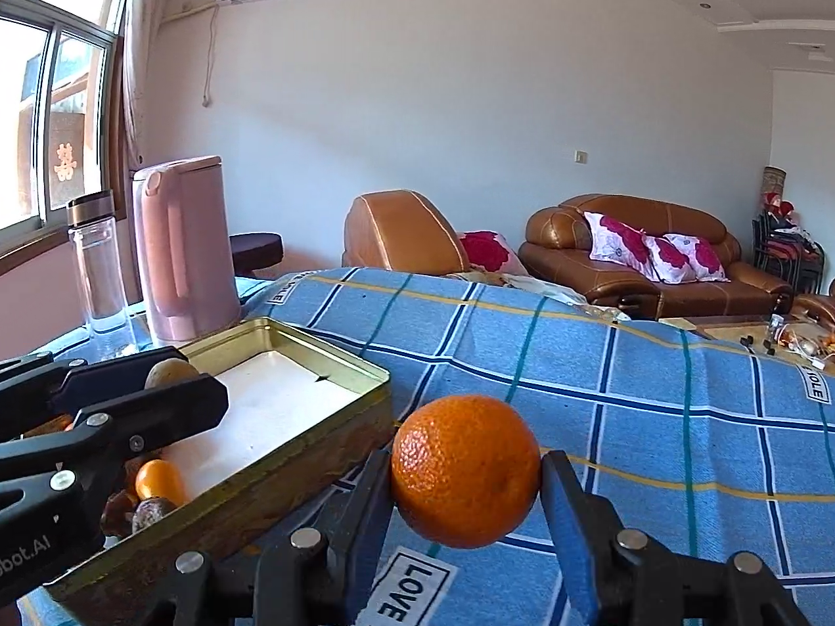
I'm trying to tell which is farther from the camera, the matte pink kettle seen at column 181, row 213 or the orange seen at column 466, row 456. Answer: the matte pink kettle
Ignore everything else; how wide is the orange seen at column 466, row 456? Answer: around 4.2 centimetres
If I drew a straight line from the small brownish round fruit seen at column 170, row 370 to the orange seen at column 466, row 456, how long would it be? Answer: around 10.7 centimetres
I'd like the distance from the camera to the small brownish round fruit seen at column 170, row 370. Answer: around 11.5 centimetres
